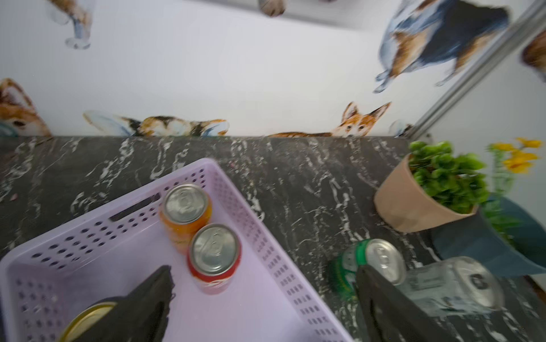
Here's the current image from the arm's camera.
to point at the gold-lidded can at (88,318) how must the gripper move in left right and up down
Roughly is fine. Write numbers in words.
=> left by sixteen centimetres / down by ten centimetres
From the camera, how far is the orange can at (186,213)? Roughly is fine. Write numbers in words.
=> twenty-four centimetres
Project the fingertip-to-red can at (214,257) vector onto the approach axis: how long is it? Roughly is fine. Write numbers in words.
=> nine centimetres
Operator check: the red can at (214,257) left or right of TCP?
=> left
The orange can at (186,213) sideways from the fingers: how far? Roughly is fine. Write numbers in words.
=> left by ten centimetres
